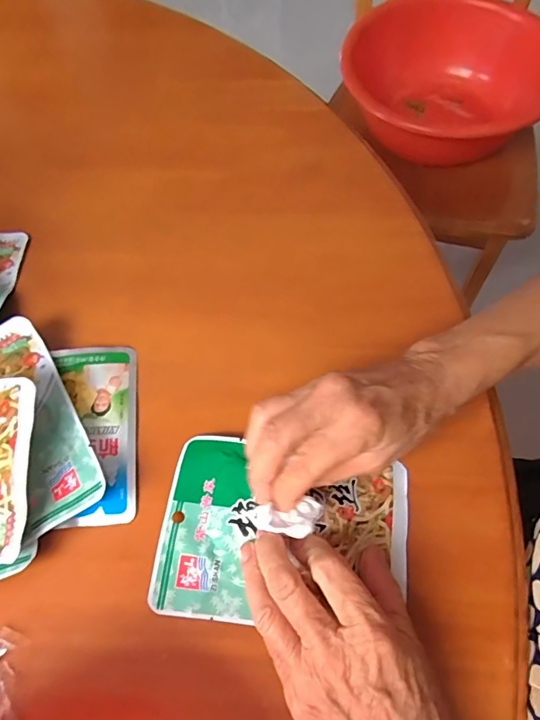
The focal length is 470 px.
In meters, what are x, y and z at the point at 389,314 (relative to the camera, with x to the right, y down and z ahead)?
(0.092, -0.032, 0.363)

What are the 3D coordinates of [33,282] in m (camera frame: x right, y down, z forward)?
(-0.189, -0.060, 0.392)

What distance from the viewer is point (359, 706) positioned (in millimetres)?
209

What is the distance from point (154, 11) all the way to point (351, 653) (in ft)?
2.136

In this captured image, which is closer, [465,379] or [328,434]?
[328,434]

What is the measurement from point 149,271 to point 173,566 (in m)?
0.228

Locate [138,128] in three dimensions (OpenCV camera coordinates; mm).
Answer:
(-121, -211, 463)

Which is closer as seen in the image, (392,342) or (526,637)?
(526,637)

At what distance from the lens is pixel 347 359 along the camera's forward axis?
0.347m

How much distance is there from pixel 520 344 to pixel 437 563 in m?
0.143

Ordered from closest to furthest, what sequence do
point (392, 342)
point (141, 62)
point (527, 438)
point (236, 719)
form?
point (236, 719), point (392, 342), point (141, 62), point (527, 438)

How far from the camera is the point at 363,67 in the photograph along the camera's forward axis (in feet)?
3.010

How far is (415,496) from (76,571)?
8.62 inches

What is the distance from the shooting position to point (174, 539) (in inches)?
11.22

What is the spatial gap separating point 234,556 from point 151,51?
0.506 metres

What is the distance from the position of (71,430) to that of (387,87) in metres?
0.938

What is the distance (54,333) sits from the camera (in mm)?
368

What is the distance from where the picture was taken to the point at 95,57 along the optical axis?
52.5 cm

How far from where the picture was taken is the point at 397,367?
0.275 meters

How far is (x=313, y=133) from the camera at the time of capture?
453 mm

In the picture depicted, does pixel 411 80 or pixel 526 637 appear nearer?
pixel 526 637

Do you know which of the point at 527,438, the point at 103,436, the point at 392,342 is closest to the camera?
the point at 103,436

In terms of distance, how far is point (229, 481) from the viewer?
0.980 feet
